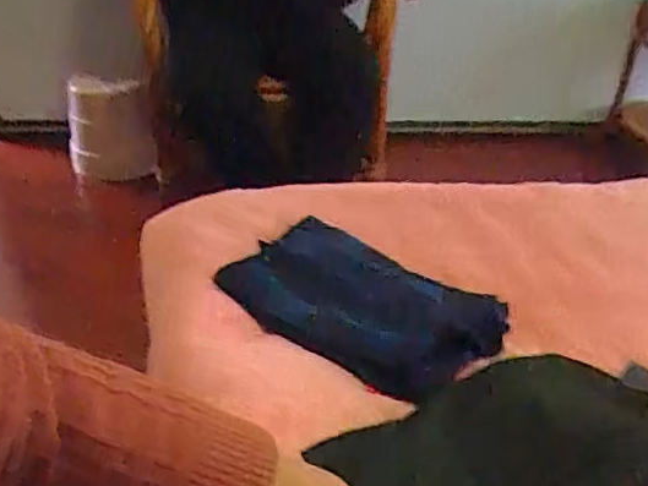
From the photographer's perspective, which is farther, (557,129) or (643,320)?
(557,129)

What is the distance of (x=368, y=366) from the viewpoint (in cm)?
69.8

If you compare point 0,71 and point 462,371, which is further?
point 0,71

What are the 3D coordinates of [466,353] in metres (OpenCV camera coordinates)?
(0.140, 0.109, 0.699)

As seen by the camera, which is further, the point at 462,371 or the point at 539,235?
the point at 539,235

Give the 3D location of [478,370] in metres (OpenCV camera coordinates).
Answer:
(0.146, 0.121, 0.670)

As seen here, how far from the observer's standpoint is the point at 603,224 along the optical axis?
2.743 ft

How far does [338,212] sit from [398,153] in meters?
1.975

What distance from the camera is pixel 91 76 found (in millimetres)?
1826

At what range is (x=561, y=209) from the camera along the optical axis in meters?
0.869

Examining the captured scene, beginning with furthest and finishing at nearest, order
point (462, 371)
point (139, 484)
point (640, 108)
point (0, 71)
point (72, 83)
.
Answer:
point (640, 108), point (0, 71), point (72, 83), point (462, 371), point (139, 484)

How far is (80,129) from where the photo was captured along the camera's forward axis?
75.89 inches

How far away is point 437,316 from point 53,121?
63.14 inches

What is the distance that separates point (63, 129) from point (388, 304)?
1.531m

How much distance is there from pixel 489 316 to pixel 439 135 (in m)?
1.813

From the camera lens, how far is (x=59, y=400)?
37.6cm

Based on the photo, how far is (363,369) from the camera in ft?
2.288

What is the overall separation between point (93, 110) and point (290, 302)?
1.337 m

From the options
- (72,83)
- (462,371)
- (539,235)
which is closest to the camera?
(462,371)

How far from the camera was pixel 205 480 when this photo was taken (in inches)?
16.15

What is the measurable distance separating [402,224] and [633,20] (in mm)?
1737

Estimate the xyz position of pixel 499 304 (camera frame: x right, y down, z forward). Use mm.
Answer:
(189, 66, 767)

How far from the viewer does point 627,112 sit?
2355mm
